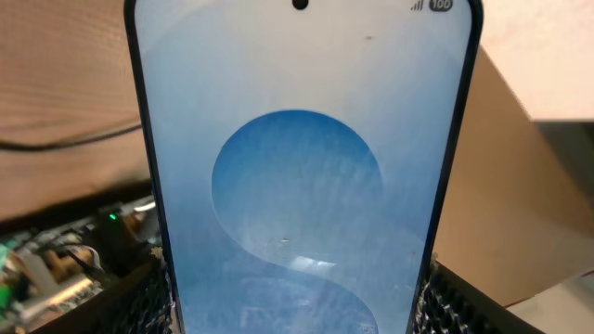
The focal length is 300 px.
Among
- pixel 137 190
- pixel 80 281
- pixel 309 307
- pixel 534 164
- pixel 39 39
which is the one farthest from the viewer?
pixel 534 164

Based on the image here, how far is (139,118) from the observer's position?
0.981ft

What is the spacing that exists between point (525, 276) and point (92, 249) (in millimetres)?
1006

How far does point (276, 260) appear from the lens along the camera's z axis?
8.7 centimetres

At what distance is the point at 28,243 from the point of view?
38.4 centimetres

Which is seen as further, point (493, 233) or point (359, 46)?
point (493, 233)

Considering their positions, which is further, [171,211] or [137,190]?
[137,190]

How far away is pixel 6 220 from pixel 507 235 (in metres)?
1.021

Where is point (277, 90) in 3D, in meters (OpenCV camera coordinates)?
(-0.005, -0.018, 0.071)

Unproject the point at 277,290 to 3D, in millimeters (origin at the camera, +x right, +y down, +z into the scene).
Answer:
(-7, 37, 91)

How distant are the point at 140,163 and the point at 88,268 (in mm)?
165

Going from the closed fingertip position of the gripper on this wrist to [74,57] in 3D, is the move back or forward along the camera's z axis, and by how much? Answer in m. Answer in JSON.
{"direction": "forward", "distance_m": 0.081}

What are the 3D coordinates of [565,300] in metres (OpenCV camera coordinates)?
(0.707, 0.353, 0.793)

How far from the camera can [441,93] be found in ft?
0.227

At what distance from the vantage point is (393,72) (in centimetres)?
6.9

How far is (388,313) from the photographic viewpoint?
0.296 feet

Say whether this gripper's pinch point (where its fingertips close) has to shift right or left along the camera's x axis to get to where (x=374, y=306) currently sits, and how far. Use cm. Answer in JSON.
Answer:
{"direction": "right", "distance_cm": 2.3}

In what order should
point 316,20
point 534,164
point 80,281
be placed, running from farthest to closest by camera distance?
1. point 534,164
2. point 80,281
3. point 316,20

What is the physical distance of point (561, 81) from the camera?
58.8 cm

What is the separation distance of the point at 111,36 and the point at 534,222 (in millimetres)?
982

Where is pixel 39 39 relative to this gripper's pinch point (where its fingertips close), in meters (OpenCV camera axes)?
(-0.131, -0.099, 0.056)

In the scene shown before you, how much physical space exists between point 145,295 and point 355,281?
57mm

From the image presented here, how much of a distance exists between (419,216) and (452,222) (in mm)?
883

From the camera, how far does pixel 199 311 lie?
0.093m

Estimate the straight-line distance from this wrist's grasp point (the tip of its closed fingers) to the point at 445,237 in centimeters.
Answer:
89.1

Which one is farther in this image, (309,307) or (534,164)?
(534,164)

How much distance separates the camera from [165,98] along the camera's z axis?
2.85 inches
